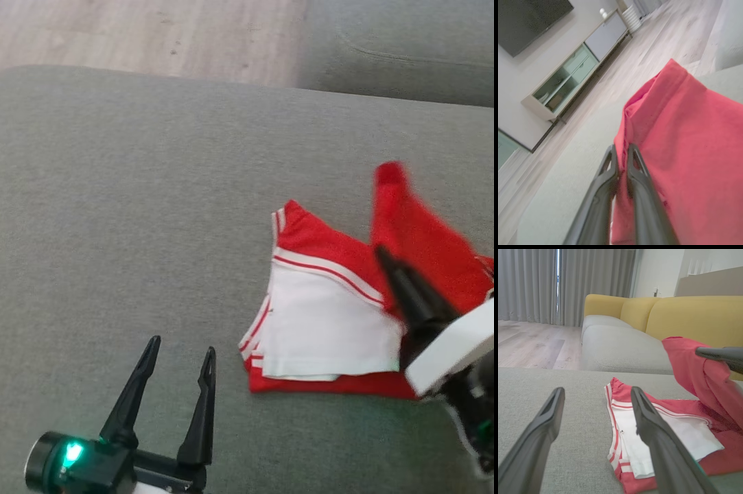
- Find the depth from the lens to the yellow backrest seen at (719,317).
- 864 millimeters
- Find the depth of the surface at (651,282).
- 2482 millimeters
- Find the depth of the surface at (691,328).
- 1049 millimeters
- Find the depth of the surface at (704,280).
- 1451 millimeters
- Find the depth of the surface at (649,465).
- 197 millimeters
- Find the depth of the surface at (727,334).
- 806 millimeters
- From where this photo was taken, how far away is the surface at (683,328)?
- 1128 millimeters
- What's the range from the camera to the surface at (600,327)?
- 1407 millimeters
